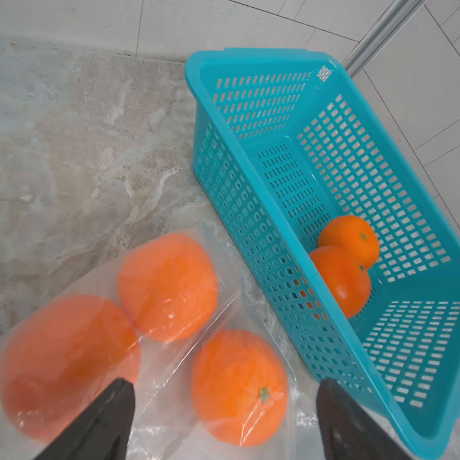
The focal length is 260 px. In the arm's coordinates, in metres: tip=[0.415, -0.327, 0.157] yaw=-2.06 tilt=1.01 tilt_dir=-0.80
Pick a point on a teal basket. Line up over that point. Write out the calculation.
Teal basket: pixel (299, 160)
Spot straight below the gripper: (151, 380)
Offset right in the image ≈ 0.193 m
Offset up in the image ≈ 0.291 m
Image right, in the arm's axes = (cos(yaw), sin(yaw)) = (cos(-2.06), sin(-2.06)) = (-0.470, -0.883)
Image up, in the arm's axes = (-sin(yaw), cos(yaw)) = (0.883, -0.470)
Move = offset right * image right + offset up * image up = 0.193 * (-0.470, -0.883) + 0.291 * (0.883, -0.470) = (0.166, -0.307) m
New position = tip + move = (0.415, -0.327) + (0.166, -0.307) = (0.581, -0.634) m
Length of the move = sqrt(0.166^2 + (-0.307)^2) = 0.349 m
Already lined up (within 0.02 m)? 0.349 >= 0.02, so no
